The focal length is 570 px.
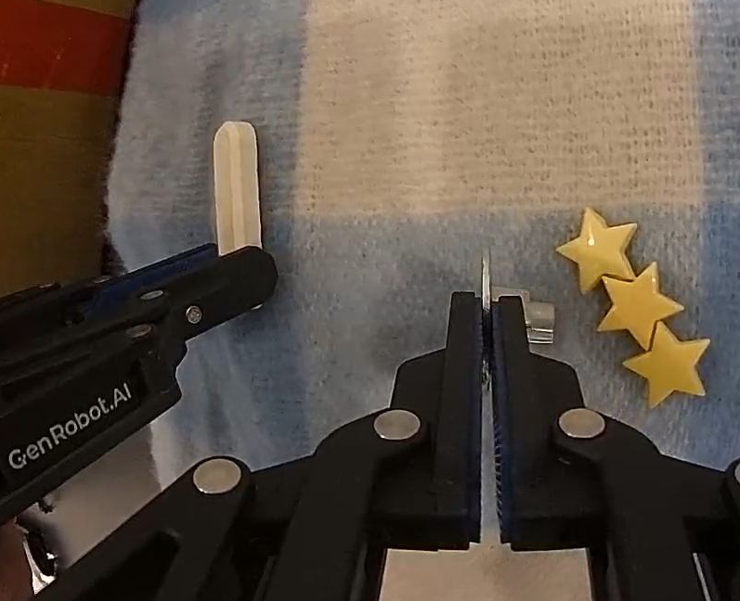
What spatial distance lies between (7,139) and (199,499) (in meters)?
0.241

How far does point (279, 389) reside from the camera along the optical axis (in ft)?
0.738

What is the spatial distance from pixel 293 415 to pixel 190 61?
158mm

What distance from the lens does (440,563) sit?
196 millimetres

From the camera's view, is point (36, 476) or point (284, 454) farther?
point (284, 454)

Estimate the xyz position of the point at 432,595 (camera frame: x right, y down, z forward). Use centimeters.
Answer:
(1.8, 11.7, 20.2)

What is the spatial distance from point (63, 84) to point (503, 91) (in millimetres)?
224

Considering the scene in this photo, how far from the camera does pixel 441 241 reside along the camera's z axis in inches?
6.85

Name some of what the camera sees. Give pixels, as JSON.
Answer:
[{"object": "small silver stub", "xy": [541, 318]}]

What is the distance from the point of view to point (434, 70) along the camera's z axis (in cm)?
16.6

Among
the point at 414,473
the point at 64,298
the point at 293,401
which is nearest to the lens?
the point at 414,473

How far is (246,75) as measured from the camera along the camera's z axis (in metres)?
0.213

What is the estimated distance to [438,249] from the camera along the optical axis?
0.175 metres

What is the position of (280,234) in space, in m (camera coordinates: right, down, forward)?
(-0.033, -0.024, 0.212)

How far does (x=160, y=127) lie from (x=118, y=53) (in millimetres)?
63

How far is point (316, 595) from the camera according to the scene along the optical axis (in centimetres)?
5.9

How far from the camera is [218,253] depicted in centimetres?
21.0

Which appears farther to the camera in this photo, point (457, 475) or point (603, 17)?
point (603, 17)
